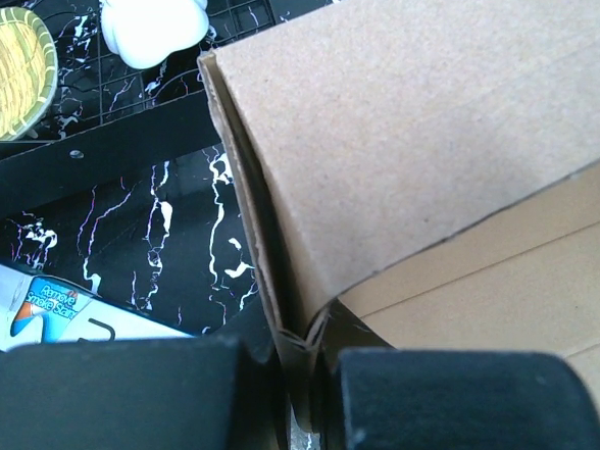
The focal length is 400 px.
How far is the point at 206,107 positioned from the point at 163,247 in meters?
0.106

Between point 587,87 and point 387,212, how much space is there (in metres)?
0.051

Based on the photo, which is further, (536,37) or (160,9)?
(160,9)

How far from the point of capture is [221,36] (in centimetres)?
37.7

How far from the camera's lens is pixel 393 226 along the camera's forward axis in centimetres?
7.2

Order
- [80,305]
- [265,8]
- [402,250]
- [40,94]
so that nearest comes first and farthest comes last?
[402,250] → [80,305] → [40,94] → [265,8]

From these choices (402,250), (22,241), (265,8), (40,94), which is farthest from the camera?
(265,8)

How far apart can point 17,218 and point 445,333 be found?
34.3cm

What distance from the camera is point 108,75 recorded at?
1.270 feet

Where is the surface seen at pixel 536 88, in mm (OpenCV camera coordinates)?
(49, -28, 81)

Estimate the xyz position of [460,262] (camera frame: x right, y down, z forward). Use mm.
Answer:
(92, 22, 226)

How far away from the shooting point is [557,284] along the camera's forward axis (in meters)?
0.219

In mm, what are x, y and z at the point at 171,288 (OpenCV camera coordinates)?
(-89, 44, 277)

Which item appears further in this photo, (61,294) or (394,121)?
(61,294)

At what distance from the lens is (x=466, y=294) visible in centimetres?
22.3

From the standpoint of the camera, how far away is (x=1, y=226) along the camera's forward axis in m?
0.335

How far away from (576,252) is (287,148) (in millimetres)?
217

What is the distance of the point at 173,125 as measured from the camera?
0.262m

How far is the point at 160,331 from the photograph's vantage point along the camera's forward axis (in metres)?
0.224

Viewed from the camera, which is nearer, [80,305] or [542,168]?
[542,168]

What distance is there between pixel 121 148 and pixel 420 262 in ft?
0.679

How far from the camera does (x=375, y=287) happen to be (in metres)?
0.224

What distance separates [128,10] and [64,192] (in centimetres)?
15.5
